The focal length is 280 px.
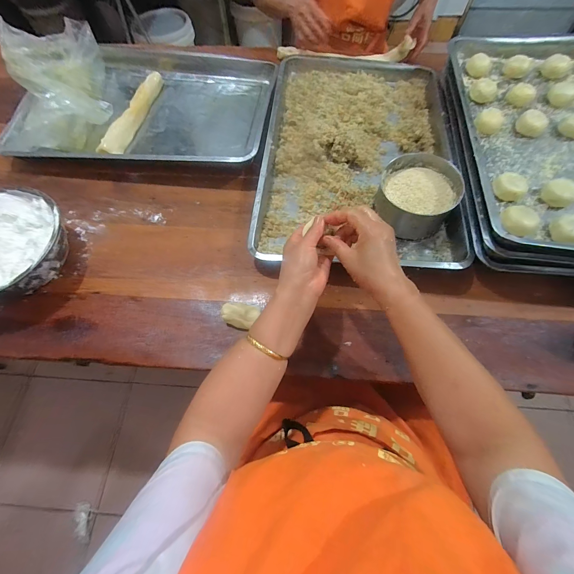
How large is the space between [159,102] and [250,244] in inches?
20.90

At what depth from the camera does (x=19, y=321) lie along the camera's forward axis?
0.499 meters

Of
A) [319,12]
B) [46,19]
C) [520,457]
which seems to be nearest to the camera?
[520,457]

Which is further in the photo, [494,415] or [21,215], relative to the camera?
[21,215]

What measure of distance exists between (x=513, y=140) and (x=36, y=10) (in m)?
2.350

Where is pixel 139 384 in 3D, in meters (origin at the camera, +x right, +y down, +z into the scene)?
(-0.569, 0.377, 1.084)

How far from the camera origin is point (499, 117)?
0.568m

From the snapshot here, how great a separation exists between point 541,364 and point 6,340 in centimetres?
90.1

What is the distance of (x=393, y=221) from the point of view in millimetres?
525

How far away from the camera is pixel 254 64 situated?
2.519 ft

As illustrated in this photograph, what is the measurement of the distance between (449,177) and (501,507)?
0.493 metres

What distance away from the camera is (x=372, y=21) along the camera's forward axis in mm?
786

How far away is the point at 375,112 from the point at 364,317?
515mm

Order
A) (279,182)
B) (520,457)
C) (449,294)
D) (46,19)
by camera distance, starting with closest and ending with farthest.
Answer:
1. (520,457)
2. (449,294)
3. (279,182)
4. (46,19)

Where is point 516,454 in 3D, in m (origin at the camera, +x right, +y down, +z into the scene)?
(0.226, 0.165, 0.276)

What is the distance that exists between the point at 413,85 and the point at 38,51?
2.959ft

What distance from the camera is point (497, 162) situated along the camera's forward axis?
1.819 ft

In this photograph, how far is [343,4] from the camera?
754mm

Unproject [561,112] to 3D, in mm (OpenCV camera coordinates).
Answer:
(594, -377, 606)

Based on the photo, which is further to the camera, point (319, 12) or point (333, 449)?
point (319, 12)

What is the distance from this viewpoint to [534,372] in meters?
0.452

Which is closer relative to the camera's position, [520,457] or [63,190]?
[520,457]

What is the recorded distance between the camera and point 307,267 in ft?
1.177
